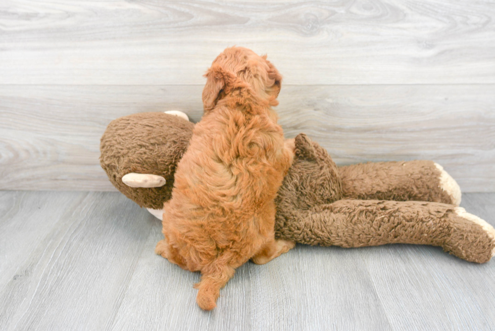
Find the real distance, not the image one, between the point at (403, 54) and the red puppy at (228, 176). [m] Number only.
0.382

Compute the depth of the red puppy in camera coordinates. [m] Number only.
0.489

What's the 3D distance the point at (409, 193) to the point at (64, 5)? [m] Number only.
0.660

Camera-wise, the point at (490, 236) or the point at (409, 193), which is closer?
point at (490, 236)

